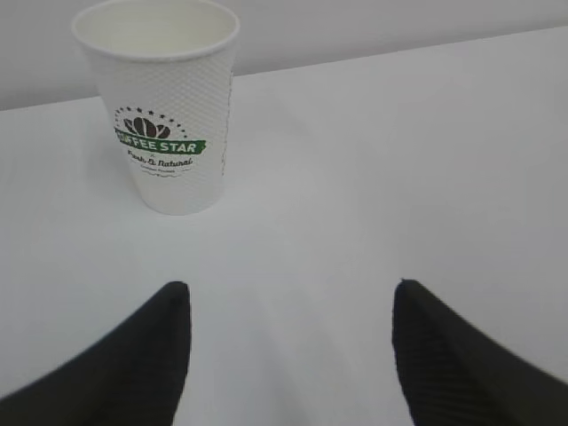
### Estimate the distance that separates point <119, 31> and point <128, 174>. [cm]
10.3 cm or so.

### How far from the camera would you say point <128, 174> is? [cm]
Estimated at 32.1 cm.

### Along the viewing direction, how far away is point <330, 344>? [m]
Maybe 0.223 m.

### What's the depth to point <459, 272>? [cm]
26.3 cm or so.

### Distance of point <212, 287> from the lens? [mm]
It's 248 mm away.

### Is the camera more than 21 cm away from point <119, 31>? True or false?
True

